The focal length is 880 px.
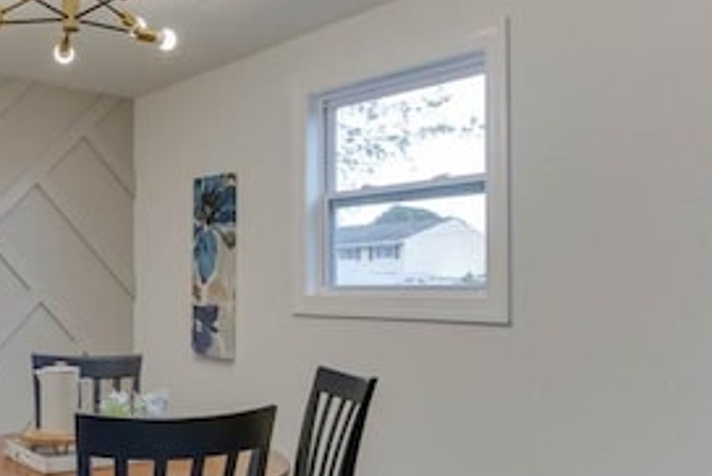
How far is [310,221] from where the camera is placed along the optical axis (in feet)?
12.5

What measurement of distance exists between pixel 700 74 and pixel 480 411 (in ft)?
4.09

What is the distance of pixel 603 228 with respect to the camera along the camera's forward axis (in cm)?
287

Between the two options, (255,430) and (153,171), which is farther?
(153,171)

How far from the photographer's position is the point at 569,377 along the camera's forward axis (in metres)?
2.93

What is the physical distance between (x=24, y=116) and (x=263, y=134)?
1299mm

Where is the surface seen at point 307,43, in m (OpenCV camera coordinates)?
(-0.22, -0.83, 3.83)

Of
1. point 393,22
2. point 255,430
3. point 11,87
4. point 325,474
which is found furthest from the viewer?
point 11,87

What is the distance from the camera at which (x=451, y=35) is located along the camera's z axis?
3.30 metres

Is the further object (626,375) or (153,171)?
(153,171)

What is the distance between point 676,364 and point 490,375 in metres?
0.62

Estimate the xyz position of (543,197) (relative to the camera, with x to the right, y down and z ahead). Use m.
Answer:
(0.57, -0.13, 3.02)

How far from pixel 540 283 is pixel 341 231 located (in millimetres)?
1028

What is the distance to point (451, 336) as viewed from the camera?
3.25 m

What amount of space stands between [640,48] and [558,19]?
303 millimetres

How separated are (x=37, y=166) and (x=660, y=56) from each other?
295 cm

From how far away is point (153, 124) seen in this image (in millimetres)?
4691

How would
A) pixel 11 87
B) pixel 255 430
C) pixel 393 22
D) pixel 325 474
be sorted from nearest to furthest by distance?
1. pixel 255 430
2. pixel 325 474
3. pixel 393 22
4. pixel 11 87

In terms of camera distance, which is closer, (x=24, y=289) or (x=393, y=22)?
(x=393, y=22)

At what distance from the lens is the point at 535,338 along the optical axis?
3018 mm

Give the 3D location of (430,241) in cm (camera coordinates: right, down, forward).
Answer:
(26, 2, 343)

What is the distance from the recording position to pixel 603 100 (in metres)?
2.89

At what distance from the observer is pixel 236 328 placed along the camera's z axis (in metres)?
4.14
